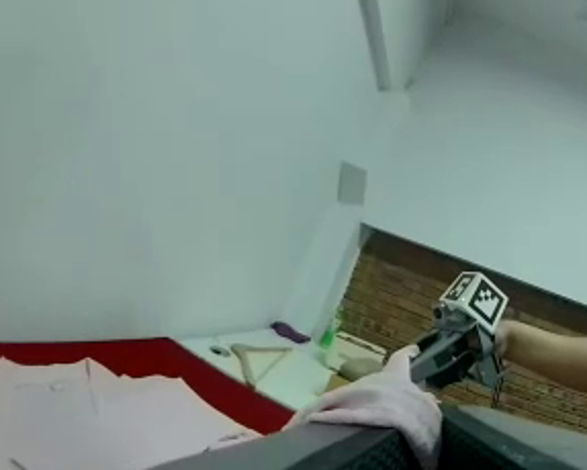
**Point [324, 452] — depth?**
7.4 centimetres

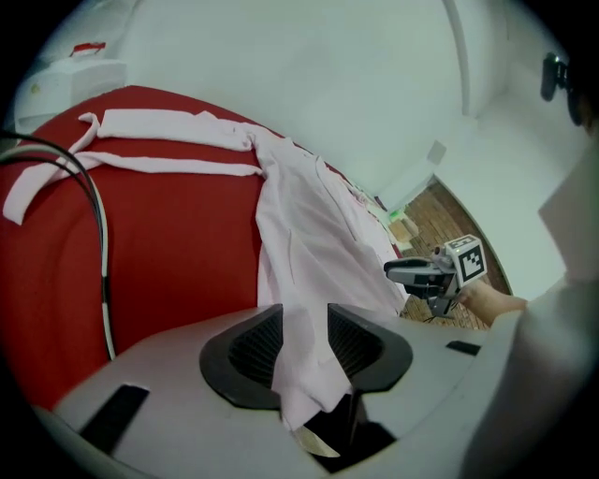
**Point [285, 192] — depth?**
23.9 centimetres

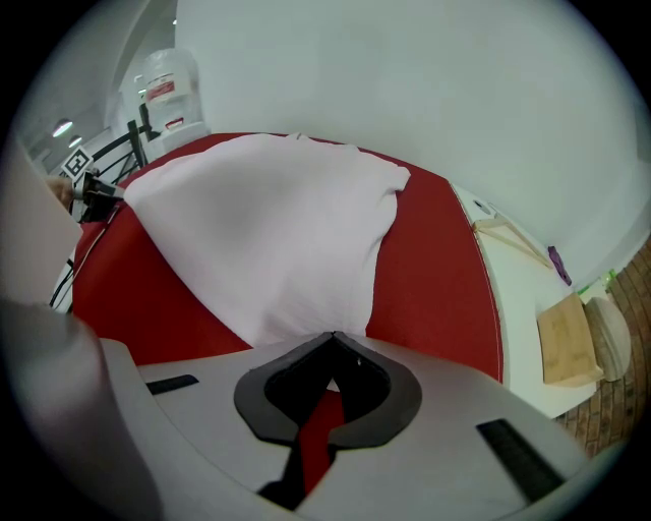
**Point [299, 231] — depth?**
15.9 centimetres

